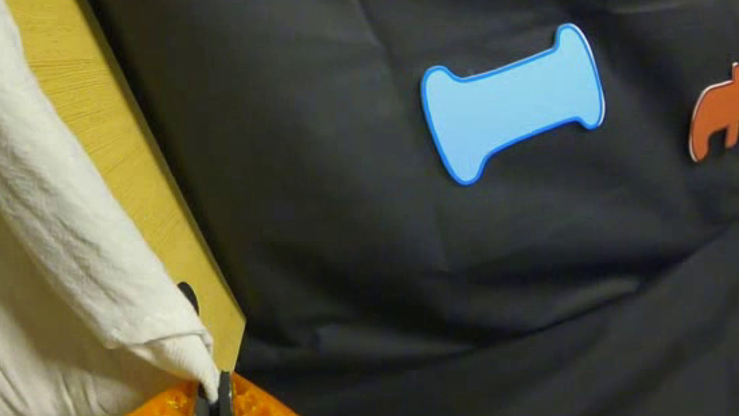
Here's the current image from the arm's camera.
Q: How far off is the surface at (244, 3) from whoever took this picture? (in centimetres) Tell me briefly.
A: The depth is 42 cm.
Q: In this picture, how far from the camera is the surface at (22, 8)? (in centimetres) Tell me briefly.
A: It's 27 cm away.
Q: I'm checking: the surface at (549, 77) further than 30 cm from the camera? Yes or no?
A: Yes
Q: Next, the distance between the surface at (430, 163) and the surface at (172, 158). (in centimetres) Tell me briefly.
A: The distance is about 33 cm.
Q: Between the surface at (20, 181) and the surface at (172, 158), which is at greater depth? Tell me briefly.
A: The surface at (172, 158) is the more distant one.
